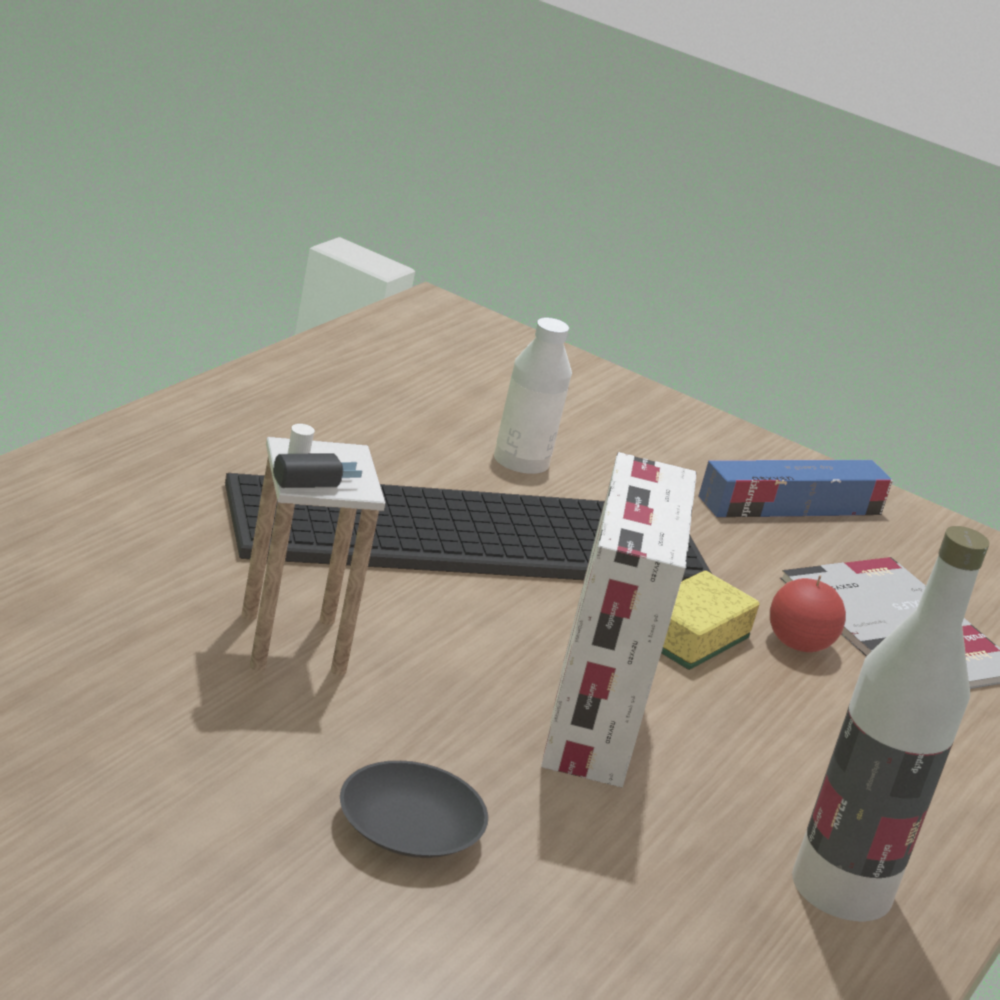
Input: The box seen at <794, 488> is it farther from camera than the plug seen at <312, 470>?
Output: Yes
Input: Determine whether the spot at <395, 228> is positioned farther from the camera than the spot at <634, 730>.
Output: Yes
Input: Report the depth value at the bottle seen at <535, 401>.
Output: Approximately 6.3 ft
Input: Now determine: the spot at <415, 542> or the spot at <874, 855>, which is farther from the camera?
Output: The spot at <415, 542>
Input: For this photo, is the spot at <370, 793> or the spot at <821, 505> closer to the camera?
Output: The spot at <370, 793>
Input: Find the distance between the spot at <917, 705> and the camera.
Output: Approximately 4.5 ft
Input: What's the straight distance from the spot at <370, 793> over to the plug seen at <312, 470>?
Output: Approximately 0.8 ft
